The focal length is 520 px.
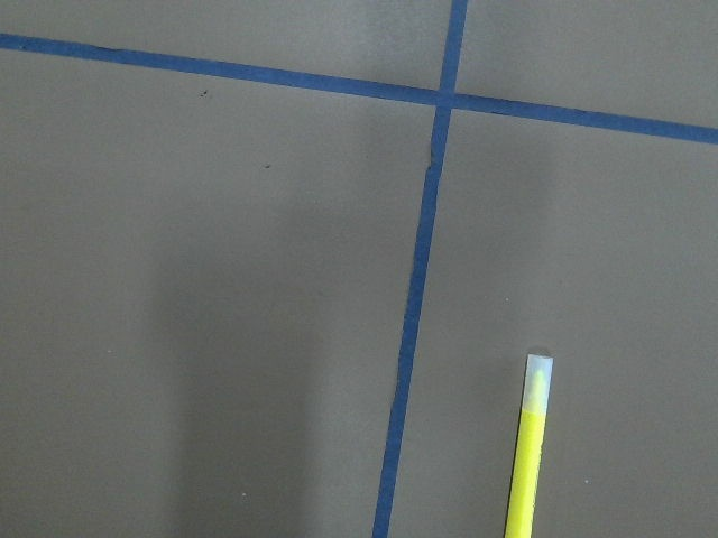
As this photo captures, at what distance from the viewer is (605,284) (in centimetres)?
33.9

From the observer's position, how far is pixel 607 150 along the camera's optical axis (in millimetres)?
339

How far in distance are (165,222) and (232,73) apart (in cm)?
10.9

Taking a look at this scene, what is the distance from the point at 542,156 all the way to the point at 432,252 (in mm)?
95

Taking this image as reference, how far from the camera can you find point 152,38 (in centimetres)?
34.6

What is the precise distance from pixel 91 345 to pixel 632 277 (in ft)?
1.18

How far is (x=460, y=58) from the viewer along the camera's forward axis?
0.34 meters

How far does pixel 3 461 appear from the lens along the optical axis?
13.70 inches

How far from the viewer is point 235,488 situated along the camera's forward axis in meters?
0.34

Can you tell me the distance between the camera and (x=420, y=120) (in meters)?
0.34

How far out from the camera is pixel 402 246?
0.34 metres

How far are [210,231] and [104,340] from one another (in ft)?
0.33

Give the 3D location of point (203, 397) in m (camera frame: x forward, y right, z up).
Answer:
(0.345, -0.104, -0.087)

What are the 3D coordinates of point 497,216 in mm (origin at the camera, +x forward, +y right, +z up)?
(341, 90, 33)

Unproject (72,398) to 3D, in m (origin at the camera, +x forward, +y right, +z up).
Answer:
(0.347, -0.193, -0.088)

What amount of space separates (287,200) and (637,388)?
0.26 m

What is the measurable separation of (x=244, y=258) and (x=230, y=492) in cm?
15.6

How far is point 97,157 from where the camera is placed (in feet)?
1.14
